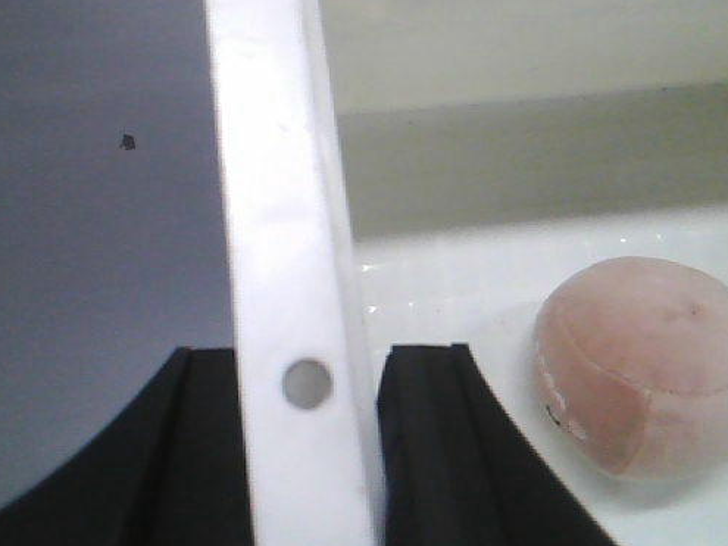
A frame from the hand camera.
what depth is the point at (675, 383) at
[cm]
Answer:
about 24.8 centimetres
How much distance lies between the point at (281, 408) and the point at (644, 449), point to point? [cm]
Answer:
about 20.4 centimetres
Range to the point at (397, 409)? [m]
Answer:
about 0.093 metres
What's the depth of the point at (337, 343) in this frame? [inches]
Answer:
about 3.4 inches
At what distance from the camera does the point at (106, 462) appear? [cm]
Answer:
about 8.0 centimetres
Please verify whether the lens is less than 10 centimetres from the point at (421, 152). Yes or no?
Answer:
no
